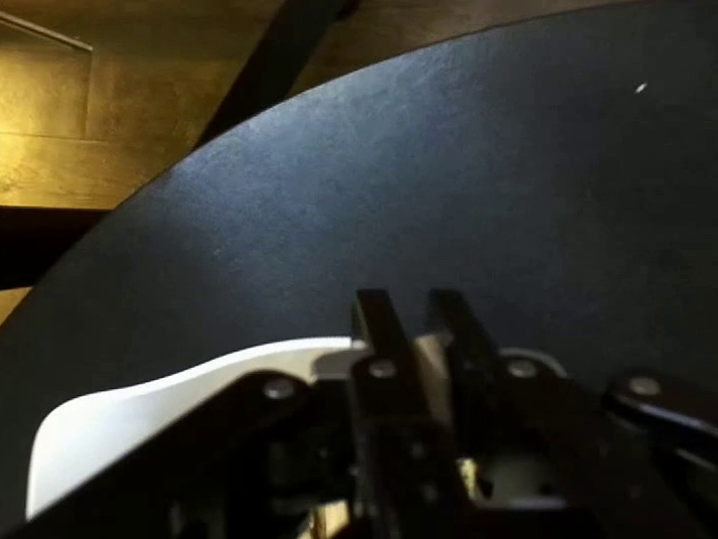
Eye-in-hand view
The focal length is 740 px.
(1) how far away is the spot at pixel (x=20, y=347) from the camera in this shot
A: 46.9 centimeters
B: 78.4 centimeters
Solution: A
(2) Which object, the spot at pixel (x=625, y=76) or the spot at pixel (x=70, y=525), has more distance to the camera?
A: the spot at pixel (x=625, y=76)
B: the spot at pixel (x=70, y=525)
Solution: A
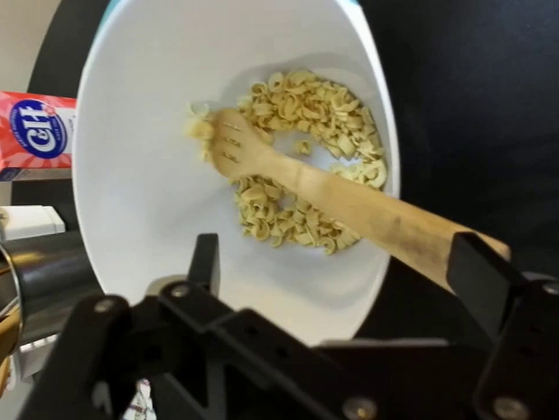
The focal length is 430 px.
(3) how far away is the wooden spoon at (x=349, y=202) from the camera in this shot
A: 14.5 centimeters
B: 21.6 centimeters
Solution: B
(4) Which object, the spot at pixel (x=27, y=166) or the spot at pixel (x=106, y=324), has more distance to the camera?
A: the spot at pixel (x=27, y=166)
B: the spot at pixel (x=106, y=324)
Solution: A
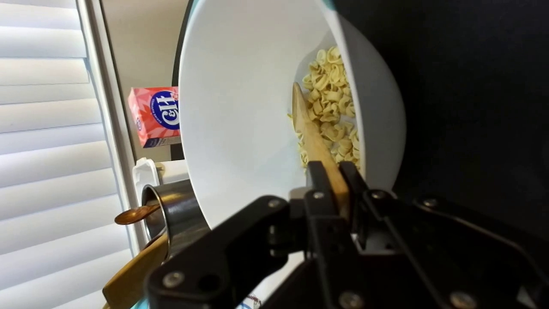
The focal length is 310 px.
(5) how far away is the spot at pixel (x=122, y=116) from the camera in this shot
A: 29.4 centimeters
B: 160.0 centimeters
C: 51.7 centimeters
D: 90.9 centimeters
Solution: D
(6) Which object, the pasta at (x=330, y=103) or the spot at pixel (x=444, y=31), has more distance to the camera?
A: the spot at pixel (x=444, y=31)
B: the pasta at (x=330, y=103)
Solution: B
